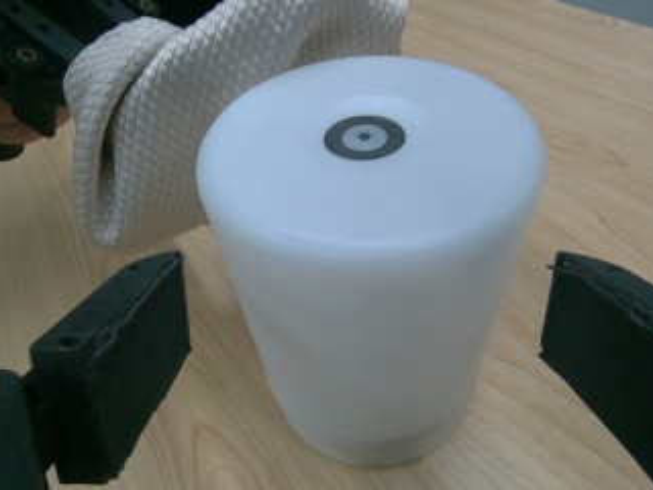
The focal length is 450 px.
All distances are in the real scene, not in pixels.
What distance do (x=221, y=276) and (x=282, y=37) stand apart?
13.7 cm

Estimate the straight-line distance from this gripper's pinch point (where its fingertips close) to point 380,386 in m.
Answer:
0.036

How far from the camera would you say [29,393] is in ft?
0.193

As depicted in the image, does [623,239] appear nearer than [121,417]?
No

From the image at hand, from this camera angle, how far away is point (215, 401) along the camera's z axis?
0.623ft

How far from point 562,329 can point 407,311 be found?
0.105 feet

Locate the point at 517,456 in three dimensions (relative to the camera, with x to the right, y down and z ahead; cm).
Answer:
(7.1, 7.9, 16.4)

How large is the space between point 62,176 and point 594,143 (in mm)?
361

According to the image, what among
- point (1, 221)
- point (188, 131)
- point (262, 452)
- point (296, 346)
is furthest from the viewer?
point (1, 221)

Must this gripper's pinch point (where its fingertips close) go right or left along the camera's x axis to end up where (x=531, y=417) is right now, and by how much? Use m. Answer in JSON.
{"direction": "right", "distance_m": 0.071}

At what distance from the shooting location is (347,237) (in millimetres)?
93

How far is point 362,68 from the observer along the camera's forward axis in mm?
135

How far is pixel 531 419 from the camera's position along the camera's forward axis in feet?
0.566

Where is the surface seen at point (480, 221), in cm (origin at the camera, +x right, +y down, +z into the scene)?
(3.3, -0.5, 9.4)

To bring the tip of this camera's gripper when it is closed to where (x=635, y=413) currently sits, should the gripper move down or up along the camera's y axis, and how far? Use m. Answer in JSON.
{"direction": "down", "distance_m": 0.021}

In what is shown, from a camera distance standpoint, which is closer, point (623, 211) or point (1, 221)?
point (623, 211)

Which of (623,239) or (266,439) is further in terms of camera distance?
(623,239)

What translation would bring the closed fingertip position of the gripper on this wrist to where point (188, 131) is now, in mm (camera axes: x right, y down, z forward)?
(-53, -43, 29)

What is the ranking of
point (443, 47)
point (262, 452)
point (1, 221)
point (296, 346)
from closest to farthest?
point (296, 346), point (262, 452), point (1, 221), point (443, 47)

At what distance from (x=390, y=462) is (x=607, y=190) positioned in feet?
0.652

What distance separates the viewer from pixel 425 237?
92 millimetres

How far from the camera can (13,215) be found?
288 mm

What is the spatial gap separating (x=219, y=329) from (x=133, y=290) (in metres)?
0.150

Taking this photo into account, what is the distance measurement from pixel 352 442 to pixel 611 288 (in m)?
0.104

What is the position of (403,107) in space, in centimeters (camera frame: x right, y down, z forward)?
(2.1, -3.8, 12.1)

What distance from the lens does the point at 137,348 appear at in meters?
0.069

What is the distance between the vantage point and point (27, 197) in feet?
0.984
